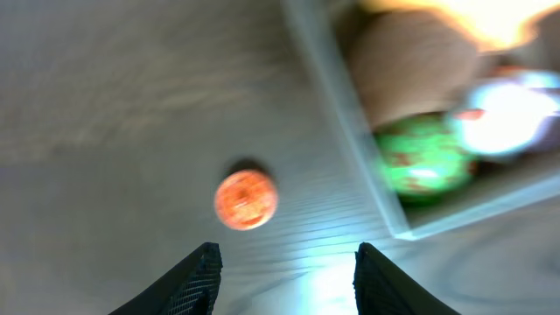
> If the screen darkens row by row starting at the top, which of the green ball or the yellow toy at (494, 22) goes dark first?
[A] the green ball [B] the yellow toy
B
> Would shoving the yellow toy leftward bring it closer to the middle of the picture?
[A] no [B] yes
B
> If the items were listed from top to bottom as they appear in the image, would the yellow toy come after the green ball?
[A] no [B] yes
A
